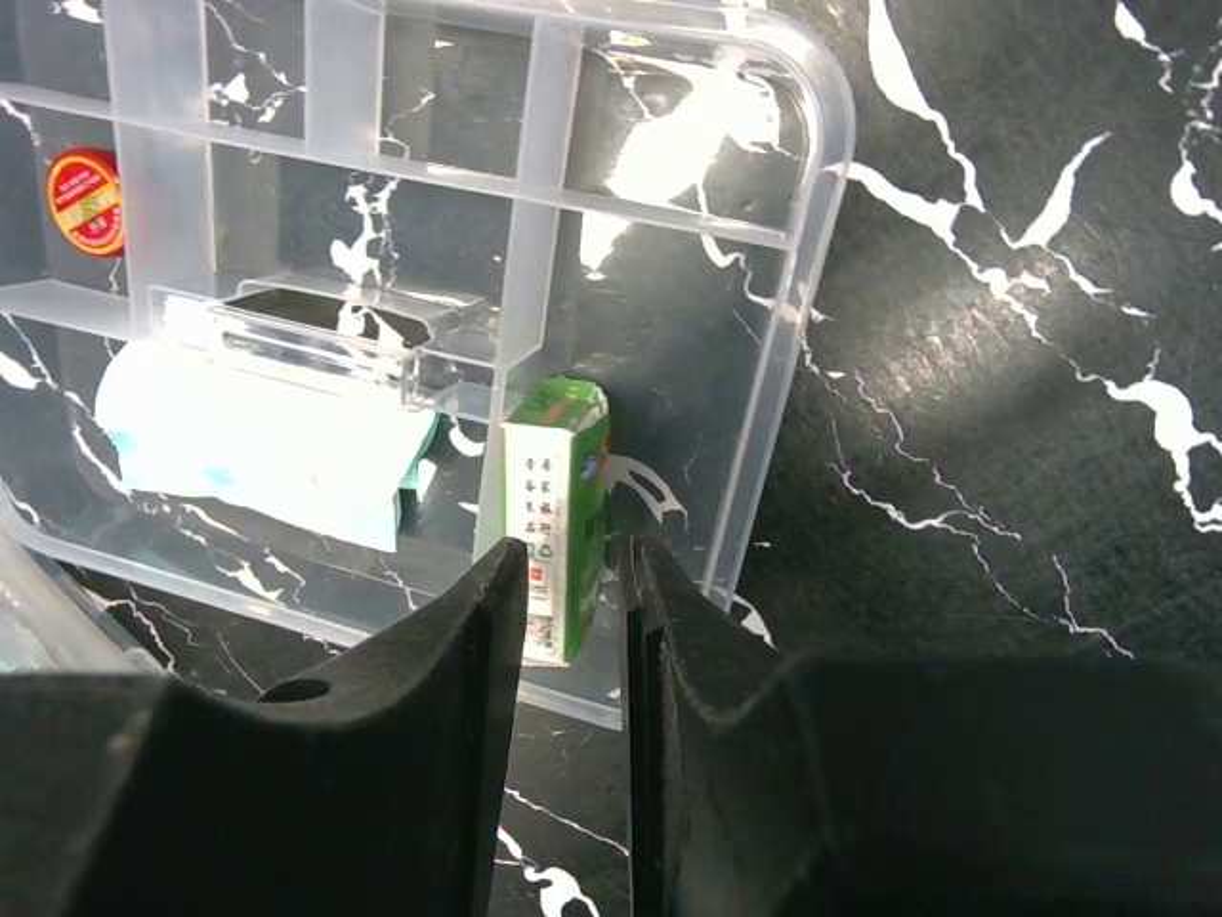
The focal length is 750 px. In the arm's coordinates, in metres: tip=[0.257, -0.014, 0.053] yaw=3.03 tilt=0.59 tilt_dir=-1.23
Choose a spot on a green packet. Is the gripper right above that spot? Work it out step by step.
Green packet: at (558, 430)
Where the gripper would land: (585, 529)
Gap right in the picture ~ -0.005 m
Gap up in the picture ~ 0.023 m
Picture right, in the arm's axes = (cos(yaw), sin(yaw)) = (cos(3.03), sin(3.03)) = (-0.994, 0.111)
Picture up, in the arm's axes = (-sin(yaw), cos(yaw)) = (-0.111, -0.994)
Move = gap right * picture right + gap up * picture up = -0.005 * (-0.994, 0.111) + 0.023 * (-0.111, -0.994) = (0.002, -0.023) m
Target = tip + move = (0.257, -0.014) + (0.002, -0.023) = (0.259, -0.037) m
Length of the move = sqrt(0.002**2 + (-0.023)**2) = 0.023 m
Lined up (within 0.02 m)? 0.023 >= 0.02, so no
